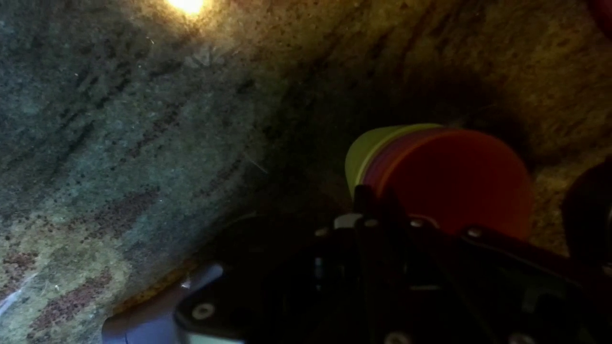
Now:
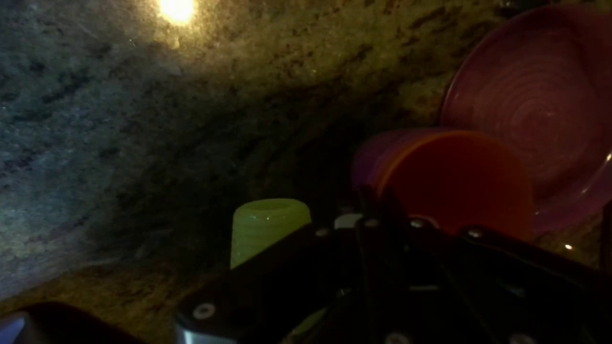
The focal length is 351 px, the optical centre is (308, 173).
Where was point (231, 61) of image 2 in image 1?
out of view
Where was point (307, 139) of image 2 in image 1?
[439, 17]
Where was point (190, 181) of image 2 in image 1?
[328, 97]
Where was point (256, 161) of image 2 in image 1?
[391, 56]
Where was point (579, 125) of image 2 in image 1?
out of view
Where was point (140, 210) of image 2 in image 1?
[287, 141]
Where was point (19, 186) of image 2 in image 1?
[171, 144]
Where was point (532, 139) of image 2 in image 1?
out of view
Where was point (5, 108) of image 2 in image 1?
[140, 66]
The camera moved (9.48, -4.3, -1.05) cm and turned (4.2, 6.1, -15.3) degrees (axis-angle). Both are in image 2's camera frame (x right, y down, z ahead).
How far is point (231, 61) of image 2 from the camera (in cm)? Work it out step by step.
In image 1: out of view, so can't triangulate
Depth by eye ≈ 26.6 cm
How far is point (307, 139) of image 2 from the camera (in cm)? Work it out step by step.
In image 1: (439, 17)
Lens distortion: small
Corrected for the turn = (439, 17) rotated by (-4.2, -6.1, 15.3) degrees = (426, 84)
Disparity in x = 426 − 307 = 119 px
Pixels from centre = 426 − 308 = 118 px
Depth = (focal length × move right − pixels from centre × move ahead) ÷ disparity = (351 × 9.48 − 118 × (-1.05)) ÷ 119 = (3327.48 − (-123.9)) ÷ 119 = 3451.38 ÷ 119 = 29.0 cm
